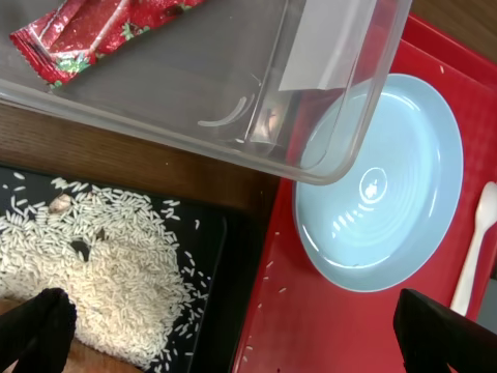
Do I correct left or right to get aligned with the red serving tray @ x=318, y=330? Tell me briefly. Confirmed: right.
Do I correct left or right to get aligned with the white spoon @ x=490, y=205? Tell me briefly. Confirmed: right.
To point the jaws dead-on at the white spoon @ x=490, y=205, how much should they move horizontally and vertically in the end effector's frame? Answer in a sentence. The gripper should go 27.9 centimetres right and 10.5 centimetres down.
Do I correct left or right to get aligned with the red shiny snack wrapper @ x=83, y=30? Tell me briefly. Confirmed: left.
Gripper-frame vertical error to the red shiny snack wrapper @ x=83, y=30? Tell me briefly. Target offset 6.9 centimetres up.
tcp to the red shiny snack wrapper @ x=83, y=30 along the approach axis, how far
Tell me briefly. Something like 12.8 centimetres.
